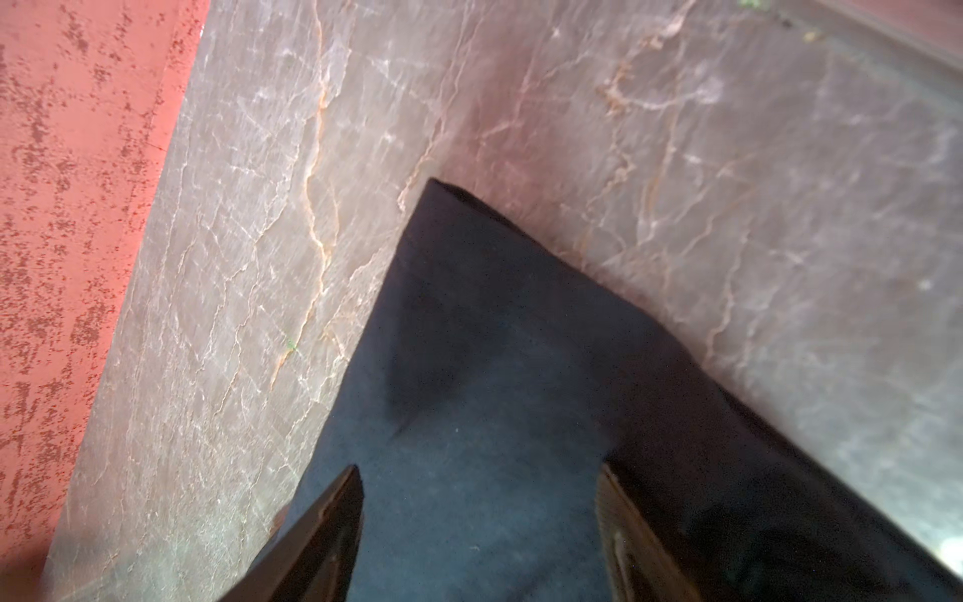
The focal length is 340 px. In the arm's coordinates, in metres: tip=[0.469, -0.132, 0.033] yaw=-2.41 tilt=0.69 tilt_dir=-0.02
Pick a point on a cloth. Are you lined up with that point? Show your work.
Cloth: at (513, 377)
Where the gripper would land if it went straight down: (505, 461)
Offset right in the image: about 0.003 m
Offset up in the image: about 0.026 m
Image right, in the arm's axes = (cos(yaw), sin(yaw)) = (cos(-2.41), sin(-2.41)) = (-0.744, -0.668)
Image up, in the arm's axes = (-sin(yaw), cos(yaw)) = (0.668, -0.744)
Move = offset right * image right + offset up * image up = 0.003 * (-0.744, -0.668) + 0.026 * (0.668, -0.744) = (0.015, -0.021) m
Target = tip + move = (0.469, -0.132) + (0.015, -0.021) = (0.484, -0.153) m
Length of the move = sqrt(0.015^2 + (-0.021)^2) = 0.026 m
Lined up (within 0.02 m)? 0.026 >= 0.02, so no
